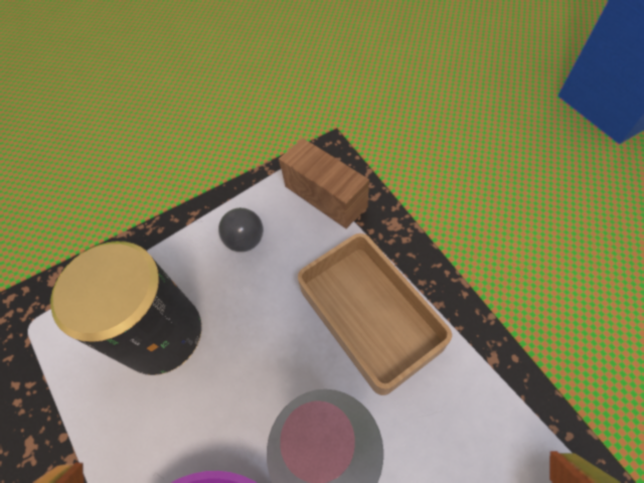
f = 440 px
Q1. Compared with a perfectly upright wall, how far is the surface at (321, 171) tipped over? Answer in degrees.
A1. Roughly 90°.

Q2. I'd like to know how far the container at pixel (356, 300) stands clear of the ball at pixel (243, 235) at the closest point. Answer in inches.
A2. Roughly 2 inches.

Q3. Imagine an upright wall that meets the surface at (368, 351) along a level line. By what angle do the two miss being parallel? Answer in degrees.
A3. Roughly 90°.

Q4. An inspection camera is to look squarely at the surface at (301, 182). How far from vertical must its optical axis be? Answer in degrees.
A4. Roughly 90°.

